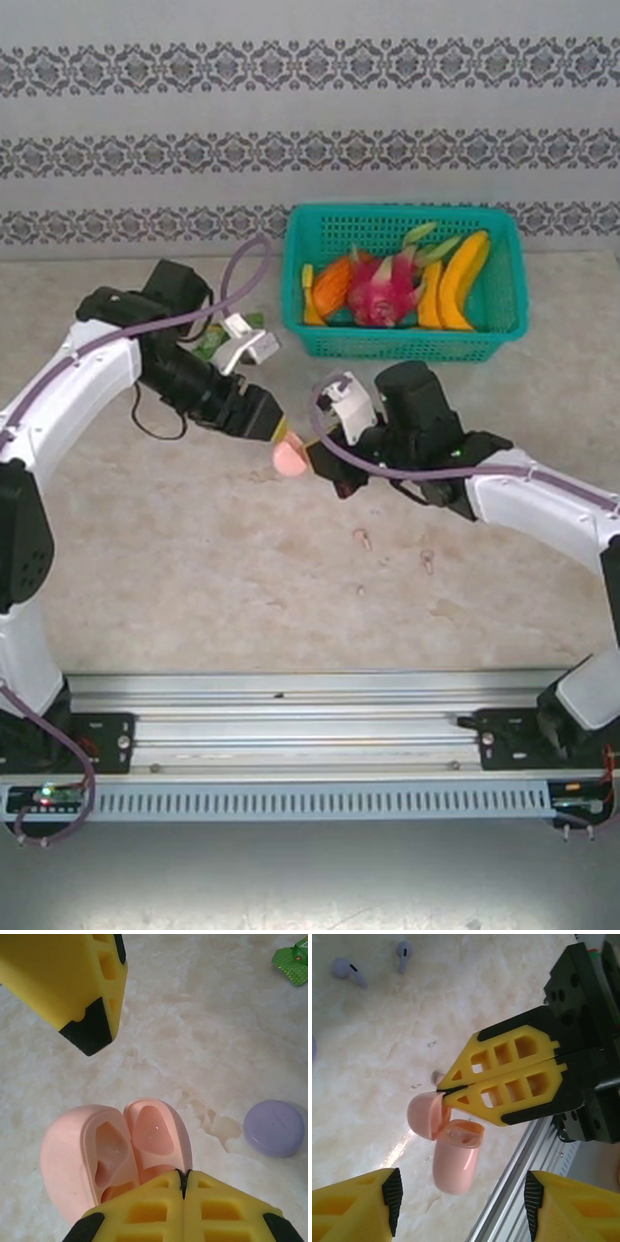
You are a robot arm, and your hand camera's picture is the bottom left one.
Can you estimate how wide the round lilac case at (274, 1128) actually is (centimeters)? Round it. Don't use digits. five centimetres
please estimate depth for the round lilac case at (274, 1128)
Report lengths in centimeters. Round it. Don't use digits. twenty centimetres
